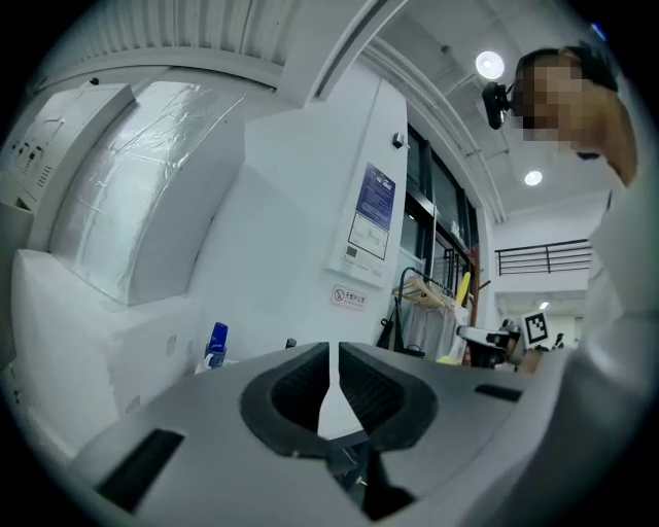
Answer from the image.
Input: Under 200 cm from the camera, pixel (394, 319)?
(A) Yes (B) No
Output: A
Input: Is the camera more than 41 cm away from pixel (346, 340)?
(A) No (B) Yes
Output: B
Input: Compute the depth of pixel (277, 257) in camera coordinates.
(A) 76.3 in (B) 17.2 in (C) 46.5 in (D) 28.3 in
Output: D
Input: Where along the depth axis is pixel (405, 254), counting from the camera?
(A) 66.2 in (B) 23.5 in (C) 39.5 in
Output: A
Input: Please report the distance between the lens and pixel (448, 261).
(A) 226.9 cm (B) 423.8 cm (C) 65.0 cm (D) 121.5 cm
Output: A
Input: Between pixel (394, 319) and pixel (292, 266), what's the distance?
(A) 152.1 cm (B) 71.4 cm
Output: B
